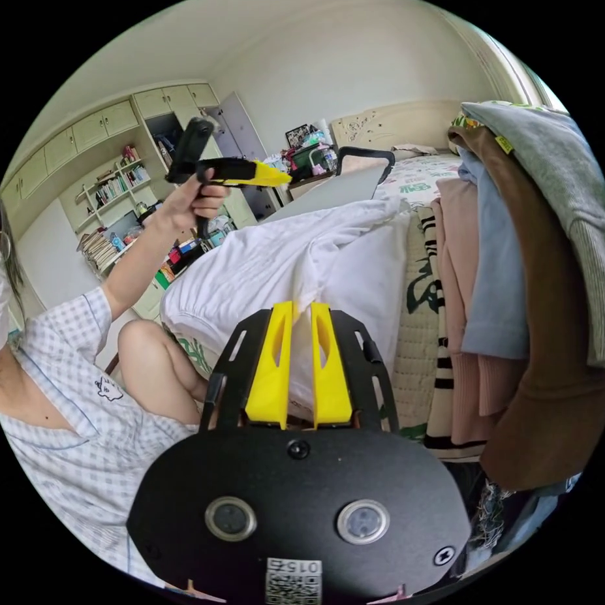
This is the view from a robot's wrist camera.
[INFO] shallower of the point at [173, 261] and the point at [419, 204]: The point at [419, 204]
[INFO] more distant of the point at [382, 235] / the point at [265, 201]: The point at [265, 201]
[INFO] estimated depth of the point at [248, 347]: 8.4 cm
[INFO] measured depth of the point at [255, 284]: 29.3 cm
[INFO] distance between the point at [382, 235] and the point at [419, 204]: 20.6 cm
[INFO] Distance (the point at [265, 201], the point at [248, 347]): 357.2 cm
[INFO] measured distance the point at [255, 284] to the point at [456, 351]: 27.9 cm
[INFO] the point at [456, 351] distance from lens: 11.9 cm
